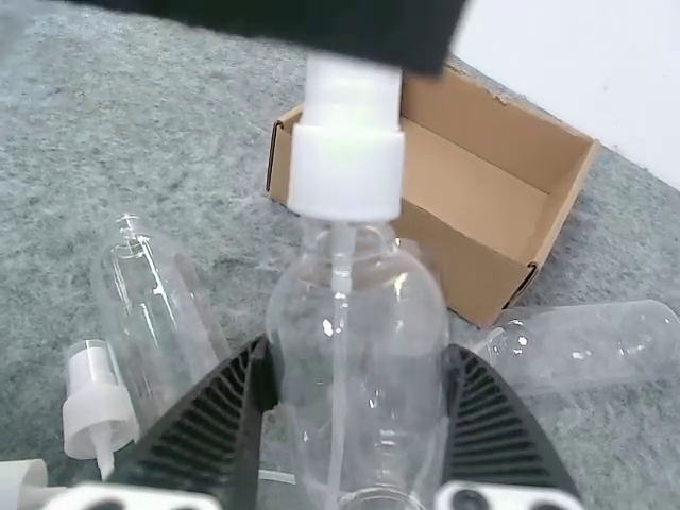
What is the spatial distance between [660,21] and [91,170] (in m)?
0.402

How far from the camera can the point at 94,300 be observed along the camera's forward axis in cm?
21.4

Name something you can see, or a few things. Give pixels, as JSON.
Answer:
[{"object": "clear bottle", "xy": [356, 309]}]

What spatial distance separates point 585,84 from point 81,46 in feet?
1.301

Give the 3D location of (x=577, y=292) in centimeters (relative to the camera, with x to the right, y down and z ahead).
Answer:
(13.5, 2.2, 28.7)

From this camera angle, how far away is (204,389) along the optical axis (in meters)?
0.105

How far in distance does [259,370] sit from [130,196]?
0.181 metres

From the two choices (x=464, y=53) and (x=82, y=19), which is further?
(x=464, y=53)

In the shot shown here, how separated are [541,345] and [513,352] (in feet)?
0.059

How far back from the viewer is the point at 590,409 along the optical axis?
23.5 centimetres

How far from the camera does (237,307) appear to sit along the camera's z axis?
9.00 inches

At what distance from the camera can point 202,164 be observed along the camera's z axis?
28.9 cm

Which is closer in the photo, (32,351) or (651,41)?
(32,351)

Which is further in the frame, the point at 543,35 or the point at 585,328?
the point at 543,35

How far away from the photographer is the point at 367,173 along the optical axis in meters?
0.098

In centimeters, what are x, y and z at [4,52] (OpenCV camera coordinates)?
(-23.1, -13.6, 31.7)

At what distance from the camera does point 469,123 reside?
1.148 ft

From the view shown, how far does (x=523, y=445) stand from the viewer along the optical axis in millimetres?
89
